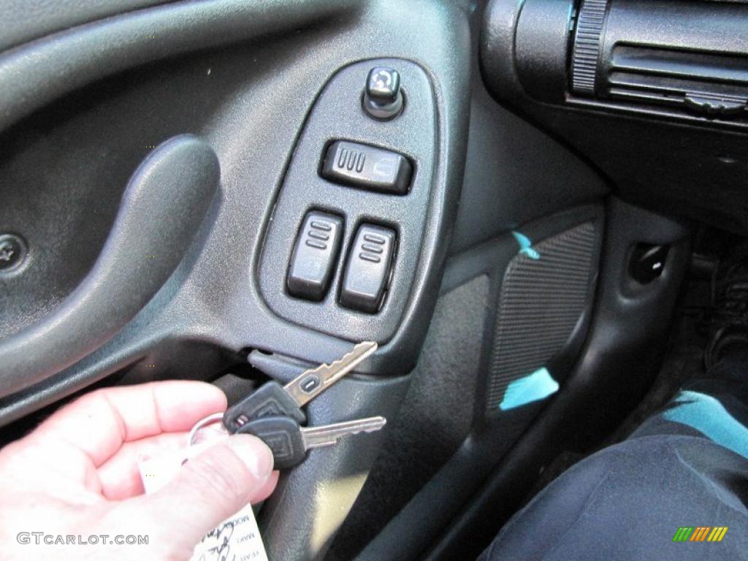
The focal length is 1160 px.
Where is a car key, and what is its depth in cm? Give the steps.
Location: (294, 391)
Edges: (224, 425), (375, 348)
Size in the image = √((375 − 224)² + (425 − 348)²) = 169 px
Real size ≈ 6.9 cm
Distance = focal length × real size / size in the image = 1160 × 6.9 / 169 = 47.4 cm
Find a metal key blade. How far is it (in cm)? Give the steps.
Location: (327, 374)
Edges: (291, 396), (376, 344)
Size in the image = √((376 − 291)² + (396 − 344)²) = 100 px
Real size ≈ 4.1 cm
Distance = focal length × real size / size in the image = 1160 × 4.1 / 100 = 47.6 cm
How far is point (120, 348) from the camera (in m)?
0.472
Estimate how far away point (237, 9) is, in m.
0.463
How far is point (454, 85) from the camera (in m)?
0.512
